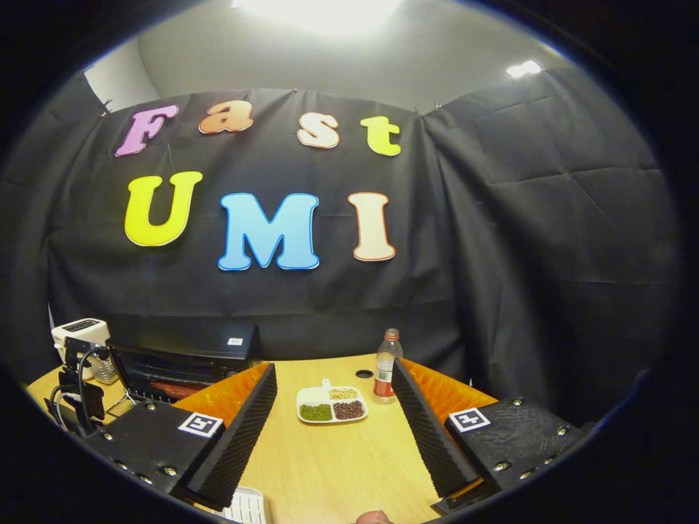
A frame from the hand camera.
The estimated depth of the point at x=332, y=220 from the camera is 793 millimeters.
The estimated depth of the point at x=356, y=166 from the camera is 841 millimeters.
The estimated depth of the point at x=441, y=202 from the camera is 920 millimeters.
The estimated depth of the point at x=325, y=227 from the camera is 785 millimeters.
The estimated depth of the point at x=369, y=297 from the camera is 814 millimeters.
The estimated depth of the point at x=382, y=183 from the camera is 866 millimeters.
